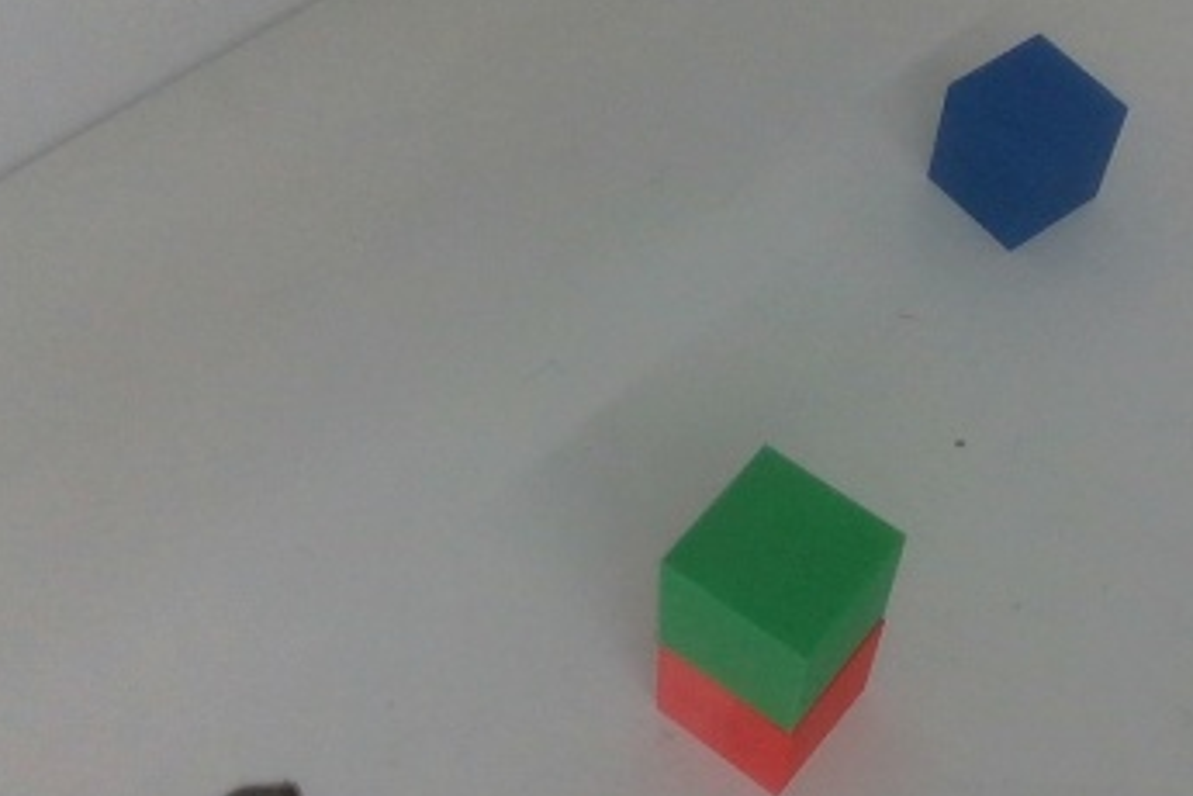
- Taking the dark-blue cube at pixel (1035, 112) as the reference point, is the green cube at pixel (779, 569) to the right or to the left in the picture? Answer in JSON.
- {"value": "left"}
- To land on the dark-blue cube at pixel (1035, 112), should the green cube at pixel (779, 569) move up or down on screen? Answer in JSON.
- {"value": "up"}
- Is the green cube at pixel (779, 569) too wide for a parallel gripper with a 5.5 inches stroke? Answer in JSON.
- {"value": false}
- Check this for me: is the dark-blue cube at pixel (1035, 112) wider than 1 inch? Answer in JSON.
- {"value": true}
